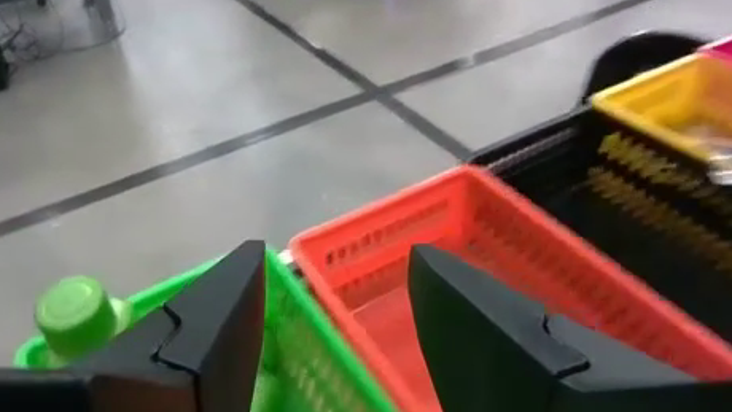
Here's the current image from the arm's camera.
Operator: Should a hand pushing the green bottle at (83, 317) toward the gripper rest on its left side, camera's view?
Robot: yes
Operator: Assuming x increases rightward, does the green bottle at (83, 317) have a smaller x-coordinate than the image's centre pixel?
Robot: yes
